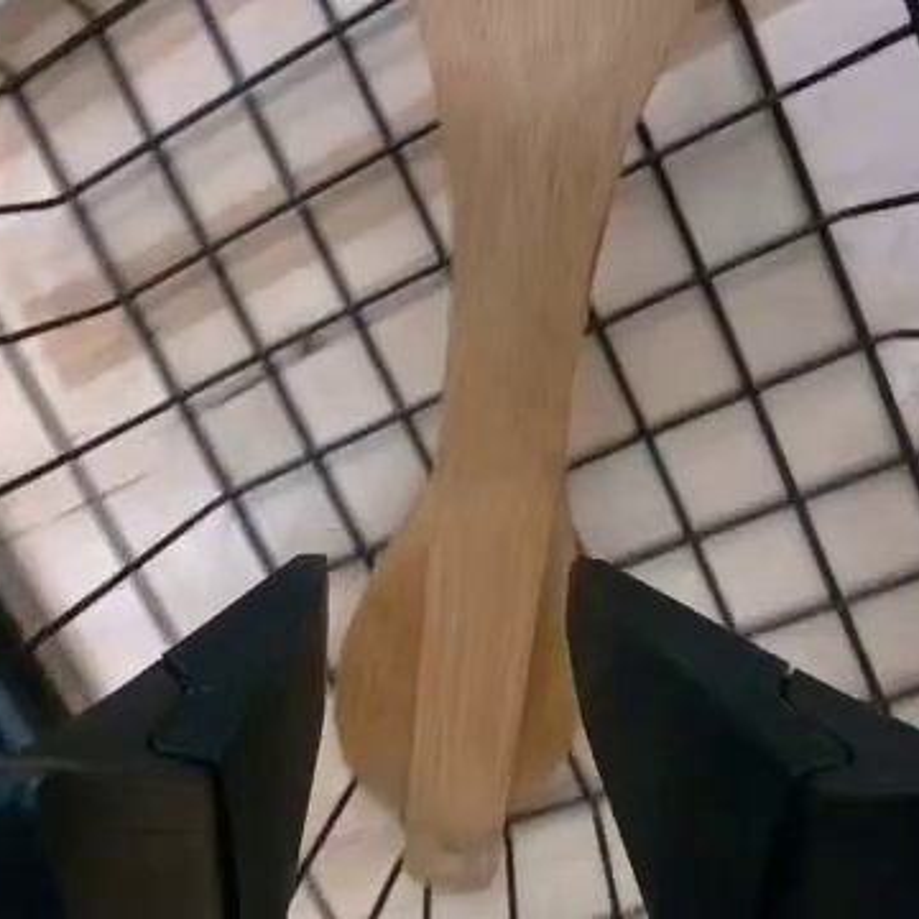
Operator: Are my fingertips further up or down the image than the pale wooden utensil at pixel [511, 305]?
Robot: The fingertips are further down in the image.
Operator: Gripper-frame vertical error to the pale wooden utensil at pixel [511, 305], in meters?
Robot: The gripper should go 0.035 meters up.
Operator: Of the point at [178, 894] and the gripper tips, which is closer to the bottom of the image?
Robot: The point at [178, 894] is closer to the bottom edge than the gripper tips.
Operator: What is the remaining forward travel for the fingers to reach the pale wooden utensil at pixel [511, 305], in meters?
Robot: That'd be 0.031 meters.
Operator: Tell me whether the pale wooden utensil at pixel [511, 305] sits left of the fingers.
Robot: Nope.
